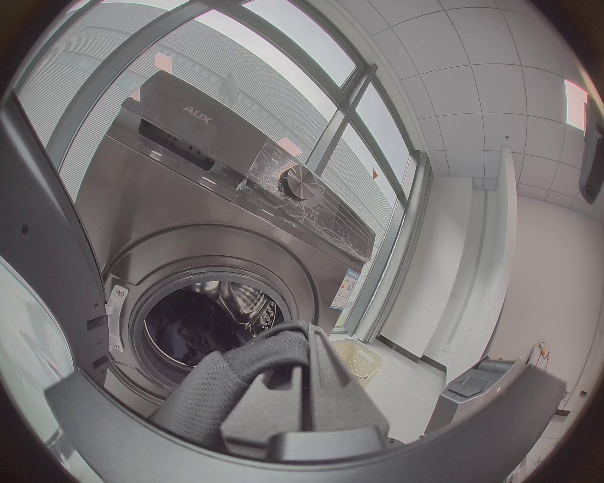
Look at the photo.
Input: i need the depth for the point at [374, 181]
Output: 1.70 m
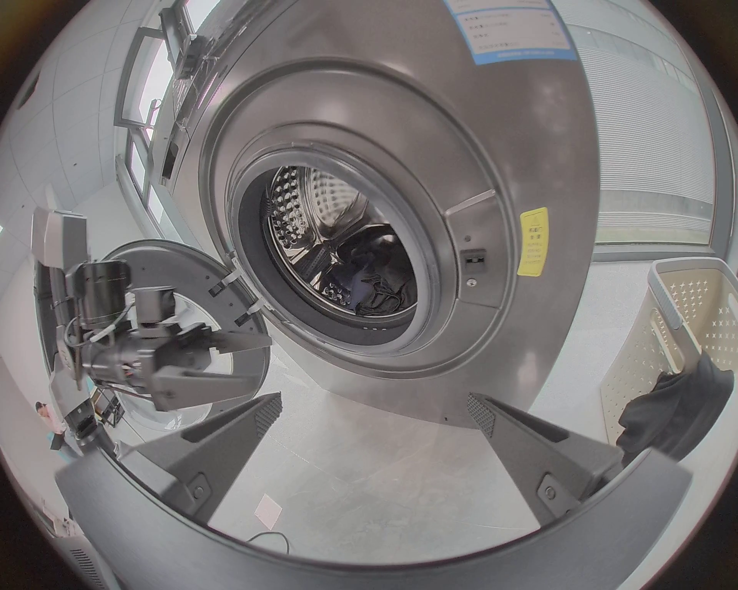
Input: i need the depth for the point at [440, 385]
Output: 0.30 m
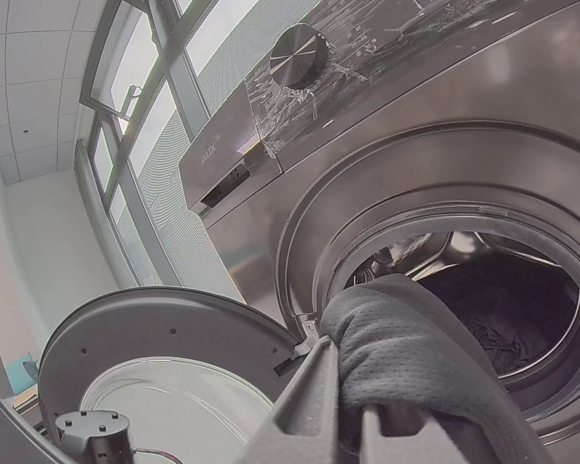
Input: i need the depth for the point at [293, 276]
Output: 0.33 m
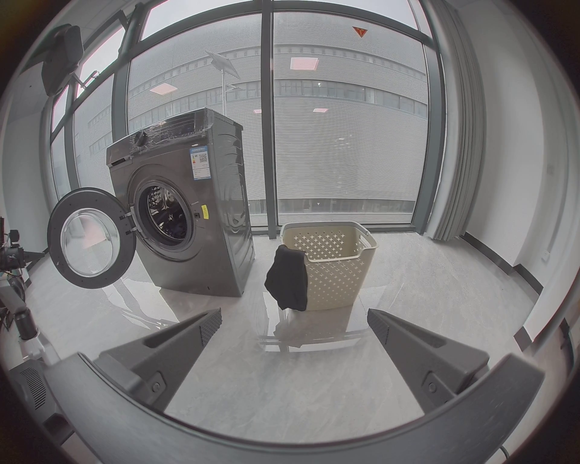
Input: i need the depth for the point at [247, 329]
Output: 0.61 m
